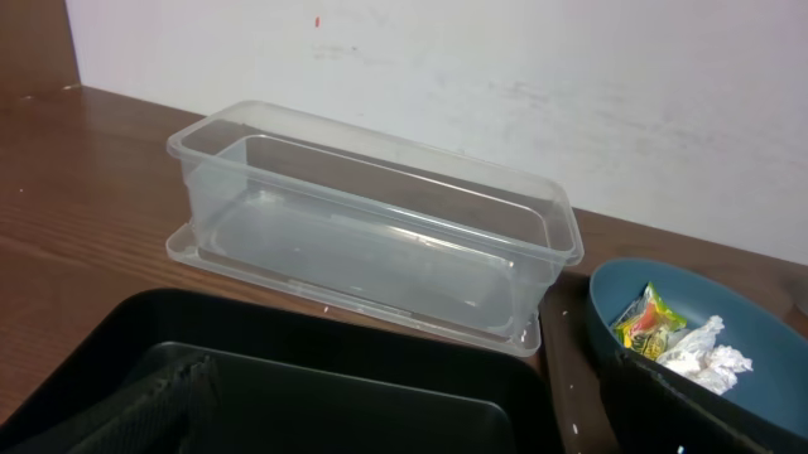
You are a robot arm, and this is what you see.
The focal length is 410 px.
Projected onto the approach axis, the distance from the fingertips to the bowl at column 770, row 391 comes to 18 cm.
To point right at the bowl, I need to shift 31 cm right and 20 cm down.
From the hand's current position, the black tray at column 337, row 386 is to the left.
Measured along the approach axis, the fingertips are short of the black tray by 13 cm.
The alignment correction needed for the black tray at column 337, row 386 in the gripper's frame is 5 cm left and 14 cm down.
